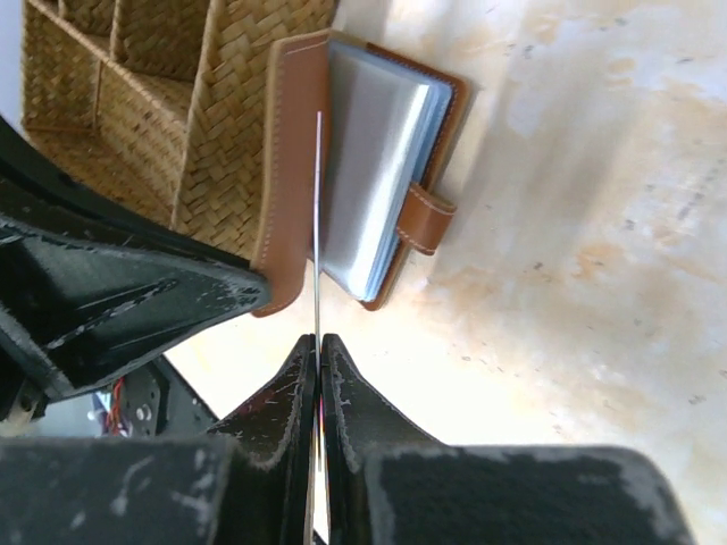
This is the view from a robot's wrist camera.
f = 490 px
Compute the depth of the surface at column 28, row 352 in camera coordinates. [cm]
15.6
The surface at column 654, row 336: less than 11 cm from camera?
no
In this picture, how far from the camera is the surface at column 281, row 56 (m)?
0.151
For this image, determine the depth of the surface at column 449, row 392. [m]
0.209
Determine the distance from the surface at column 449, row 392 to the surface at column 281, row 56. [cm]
14.5
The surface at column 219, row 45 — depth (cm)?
19.1
